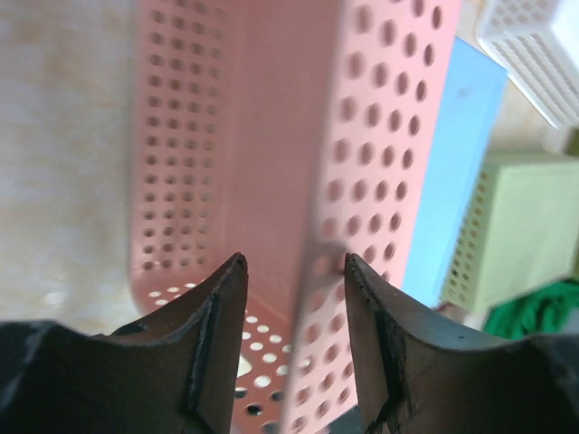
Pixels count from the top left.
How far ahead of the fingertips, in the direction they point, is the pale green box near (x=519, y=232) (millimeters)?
approx. 200 mm

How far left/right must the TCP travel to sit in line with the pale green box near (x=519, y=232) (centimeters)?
29.1 cm right

